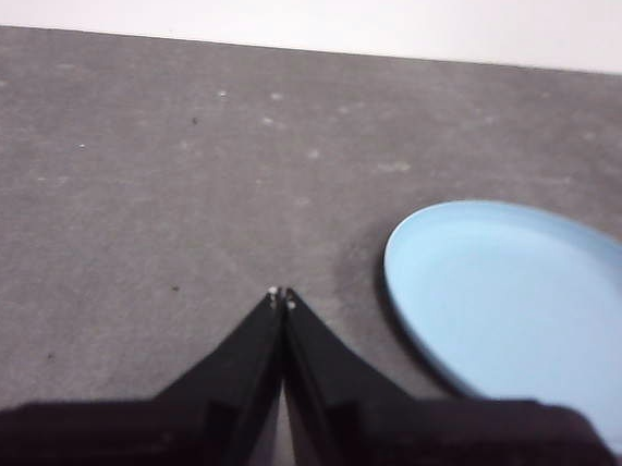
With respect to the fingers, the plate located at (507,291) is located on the right.
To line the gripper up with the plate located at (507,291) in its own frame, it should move 15.0 cm to the right and 9.8 cm down.
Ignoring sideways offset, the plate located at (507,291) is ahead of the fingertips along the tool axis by 17.6 cm.
